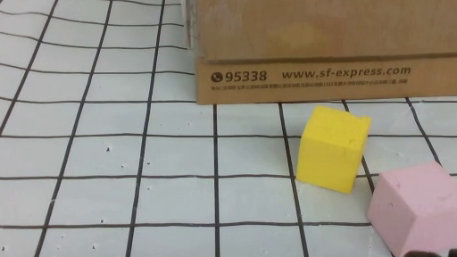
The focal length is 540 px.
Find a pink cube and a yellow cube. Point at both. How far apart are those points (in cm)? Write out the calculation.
Pink cube: pixel (417, 209), depth ≈ 26.9 cm
Yellow cube: pixel (332, 148), depth ≈ 30.6 cm
Gap across the image ≈ 4.6 cm
Depth gap = 30.6 - 26.9 = 3.7 cm
Distance = √(gap across the image² + depth gap²) = √(4.6² + 3.7²) = 5.9 cm
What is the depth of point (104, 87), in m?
0.404
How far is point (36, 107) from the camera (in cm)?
38.4
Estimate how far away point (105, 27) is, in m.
0.471
